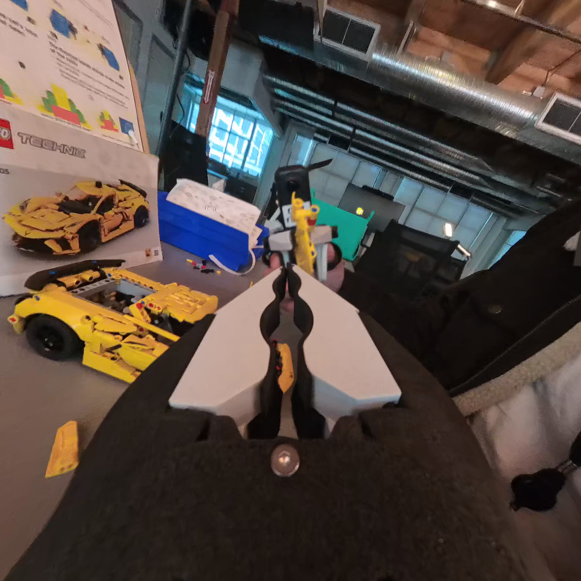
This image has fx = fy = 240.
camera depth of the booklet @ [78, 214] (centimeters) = 32.4
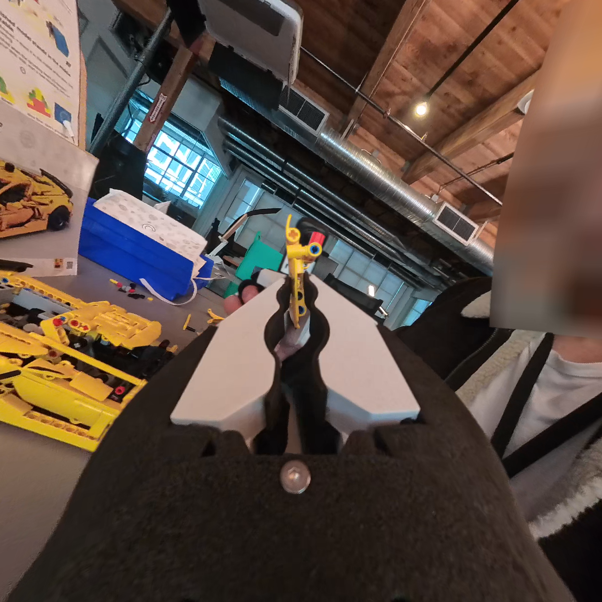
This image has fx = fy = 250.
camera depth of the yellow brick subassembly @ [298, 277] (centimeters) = 13.8
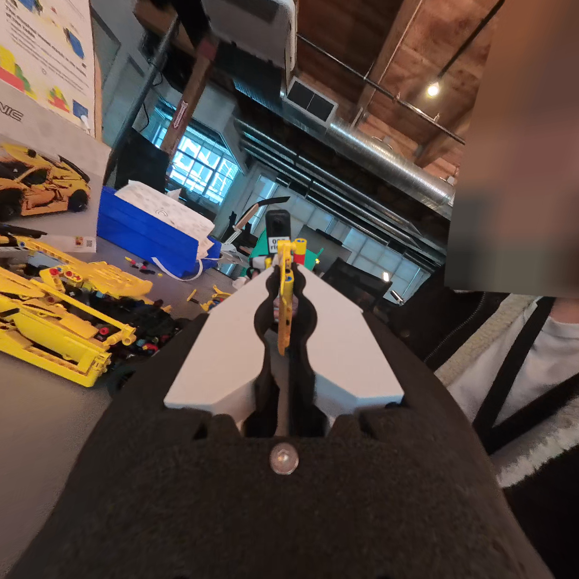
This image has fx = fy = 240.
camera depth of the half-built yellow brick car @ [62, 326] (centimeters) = 18.7
